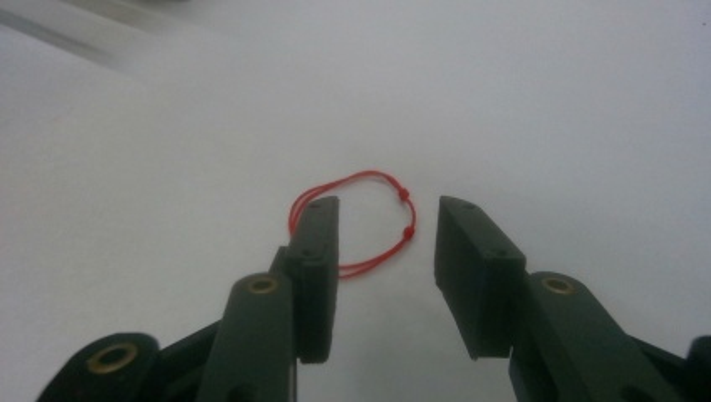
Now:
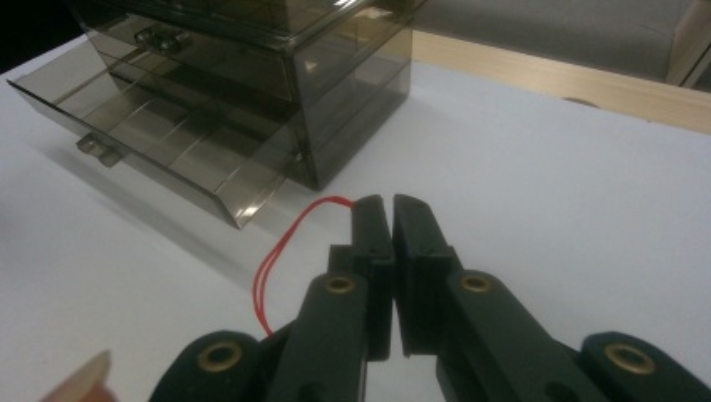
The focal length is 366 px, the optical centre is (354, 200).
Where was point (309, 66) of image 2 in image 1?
out of view
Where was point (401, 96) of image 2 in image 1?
out of view
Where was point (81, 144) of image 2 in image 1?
out of view
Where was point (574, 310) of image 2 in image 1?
[405, 65]
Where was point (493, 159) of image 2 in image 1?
out of view
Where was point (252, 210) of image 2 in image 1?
out of view
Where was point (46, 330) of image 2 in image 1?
out of view
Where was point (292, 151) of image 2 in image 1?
out of view
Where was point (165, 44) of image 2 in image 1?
out of view
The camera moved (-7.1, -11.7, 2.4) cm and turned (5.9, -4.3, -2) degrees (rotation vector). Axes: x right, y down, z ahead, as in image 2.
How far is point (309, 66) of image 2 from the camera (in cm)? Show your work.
Match in image 1: out of view, so can't triangulate
Depth by eye ~ 19.2 cm
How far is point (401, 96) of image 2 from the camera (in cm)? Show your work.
Match in image 1: out of view, so can't triangulate
Depth by eye ~ 30.8 cm
